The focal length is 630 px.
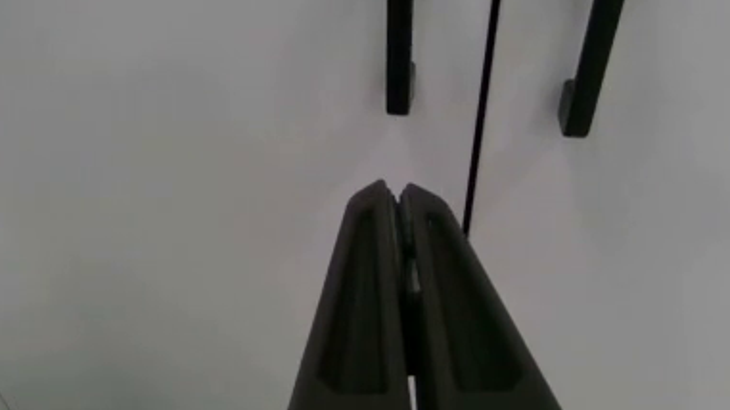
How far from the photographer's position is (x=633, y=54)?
0.250 m

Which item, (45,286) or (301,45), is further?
(45,286)

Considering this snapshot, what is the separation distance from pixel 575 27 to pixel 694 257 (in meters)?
0.139

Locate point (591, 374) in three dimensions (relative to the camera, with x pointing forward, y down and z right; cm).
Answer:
(37.9, 10.4, 13.7)

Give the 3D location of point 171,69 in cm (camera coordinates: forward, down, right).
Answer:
(30.2, -6.4, -9.3)

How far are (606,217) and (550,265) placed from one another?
0.133 feet

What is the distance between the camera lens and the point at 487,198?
30.8cm

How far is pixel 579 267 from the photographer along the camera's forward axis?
12.81 inches

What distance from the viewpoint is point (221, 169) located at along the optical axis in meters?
0.337

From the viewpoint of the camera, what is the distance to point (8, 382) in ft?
1.697

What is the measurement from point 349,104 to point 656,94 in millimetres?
133

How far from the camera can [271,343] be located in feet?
1.415

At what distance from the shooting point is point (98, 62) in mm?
304

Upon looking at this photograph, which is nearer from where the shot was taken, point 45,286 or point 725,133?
point 725,133

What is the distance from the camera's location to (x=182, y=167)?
339mm

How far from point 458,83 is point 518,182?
2.26 inches

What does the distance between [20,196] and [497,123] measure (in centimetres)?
28.2

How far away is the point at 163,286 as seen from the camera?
40.6cm

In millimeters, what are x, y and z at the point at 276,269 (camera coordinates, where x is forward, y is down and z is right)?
(381, 40, -54)
